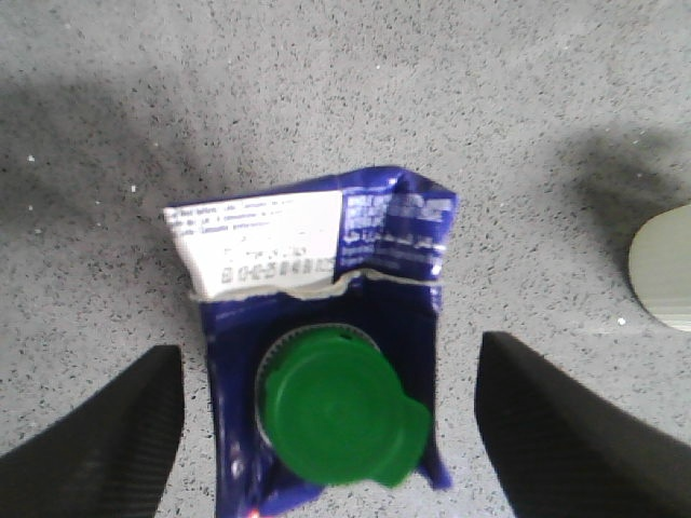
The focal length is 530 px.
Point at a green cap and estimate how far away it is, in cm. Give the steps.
Location: (340, 409)
Edge pixels: (278, 340), (395, 486)
Span in pixels = √((395 − 278)² + (486 − 340)²) = 187 px
True span ≈ 4.0 cm
Distance from the camera = focal length × true span / span in pixels = 530 × 4.0 / 187 = 11.3 cm
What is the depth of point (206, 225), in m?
0.11
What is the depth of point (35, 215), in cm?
30.8
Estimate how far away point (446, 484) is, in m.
0.12
